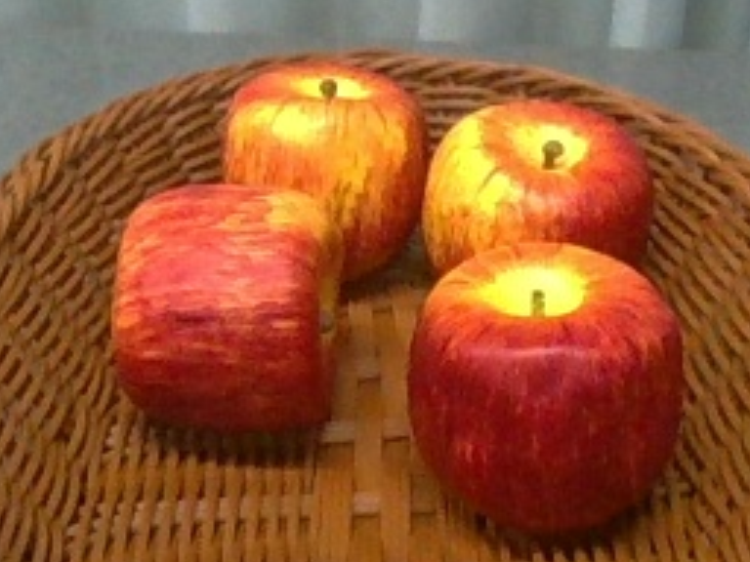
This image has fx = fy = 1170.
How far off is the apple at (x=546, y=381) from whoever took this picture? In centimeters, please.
26.0 cm
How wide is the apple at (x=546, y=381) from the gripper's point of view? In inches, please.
2.6 in
